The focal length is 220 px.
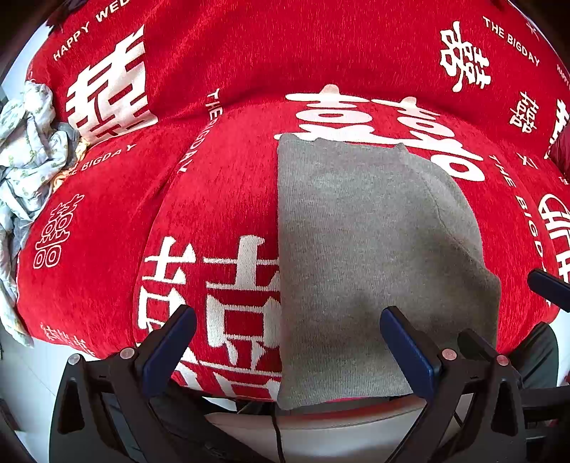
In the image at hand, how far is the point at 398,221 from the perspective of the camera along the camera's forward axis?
0.168m

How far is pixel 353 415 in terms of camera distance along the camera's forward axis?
185mm

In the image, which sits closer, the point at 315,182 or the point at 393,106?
the point at 315,182

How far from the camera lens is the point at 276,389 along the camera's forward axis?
19.0 centimetres

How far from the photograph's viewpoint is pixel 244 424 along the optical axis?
0.192 meters

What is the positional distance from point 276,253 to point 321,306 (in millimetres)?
83

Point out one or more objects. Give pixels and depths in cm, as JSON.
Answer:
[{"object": "red sofa cover", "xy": [221, 199], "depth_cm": 25.6}, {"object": "grey knitted garment", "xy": [359, 256], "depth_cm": 15.7}]

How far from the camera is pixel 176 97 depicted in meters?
0.377

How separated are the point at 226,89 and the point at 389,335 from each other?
1.595ft

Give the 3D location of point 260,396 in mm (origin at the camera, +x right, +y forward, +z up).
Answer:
(-28, 202, -172)

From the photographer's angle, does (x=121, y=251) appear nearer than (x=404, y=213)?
No

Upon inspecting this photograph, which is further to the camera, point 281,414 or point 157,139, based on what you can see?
point 157,139

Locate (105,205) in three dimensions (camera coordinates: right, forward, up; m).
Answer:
(-0.315, 0.286, 0.064)

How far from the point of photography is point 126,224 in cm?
26.8

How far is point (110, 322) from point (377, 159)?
0.386 m

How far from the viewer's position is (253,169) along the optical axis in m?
0.275

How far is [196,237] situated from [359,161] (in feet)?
0.640

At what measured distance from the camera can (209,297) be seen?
20.5 cm
